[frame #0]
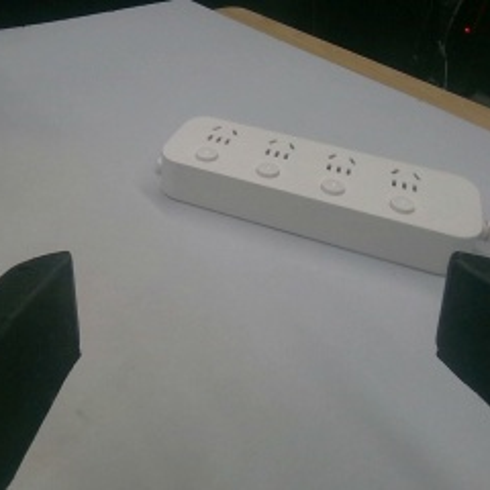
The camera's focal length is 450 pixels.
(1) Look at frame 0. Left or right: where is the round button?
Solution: Right.
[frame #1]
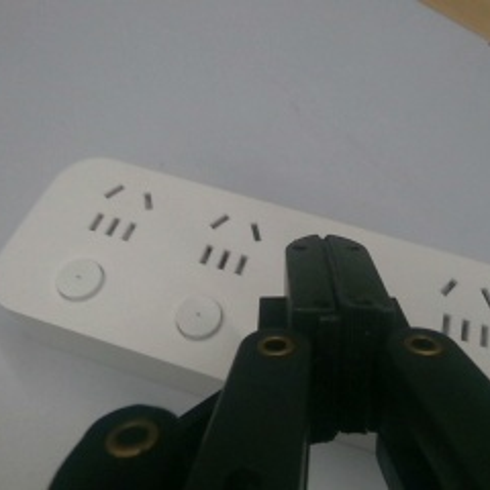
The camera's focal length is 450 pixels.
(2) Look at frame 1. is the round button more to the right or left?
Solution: Left.
